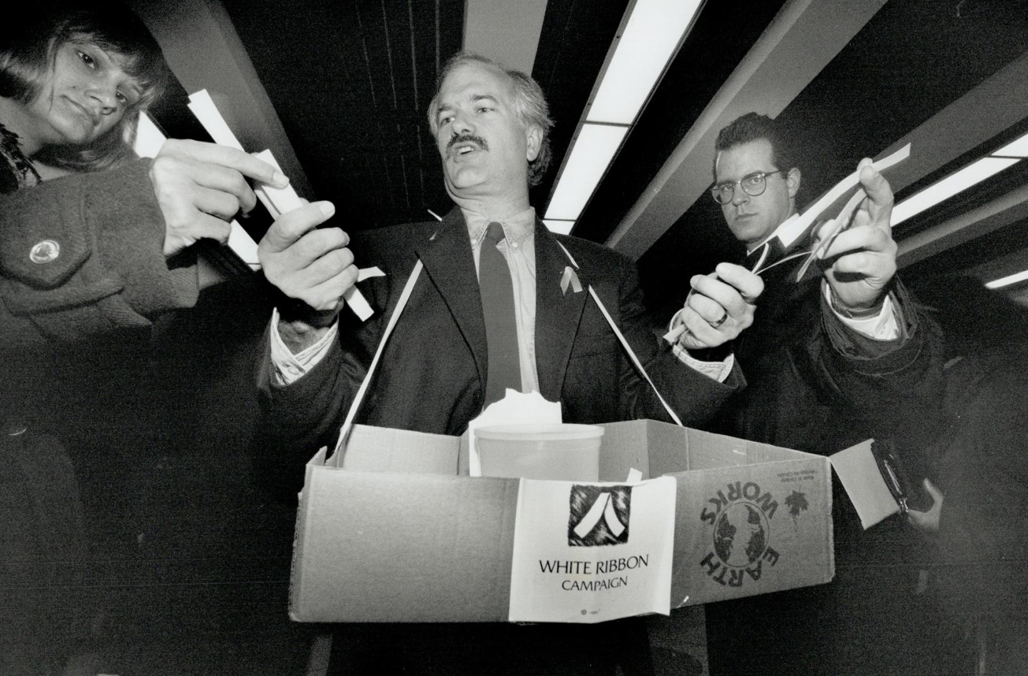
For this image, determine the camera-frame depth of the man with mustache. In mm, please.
908
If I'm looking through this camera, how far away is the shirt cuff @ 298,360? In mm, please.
768
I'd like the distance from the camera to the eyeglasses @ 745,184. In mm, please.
1074
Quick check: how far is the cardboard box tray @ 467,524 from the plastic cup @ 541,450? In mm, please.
164
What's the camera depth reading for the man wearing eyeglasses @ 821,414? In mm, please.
1012
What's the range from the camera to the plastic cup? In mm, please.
663
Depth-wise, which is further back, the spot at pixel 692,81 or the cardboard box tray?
spot at pixel 692,81
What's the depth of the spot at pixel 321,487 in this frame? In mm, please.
489
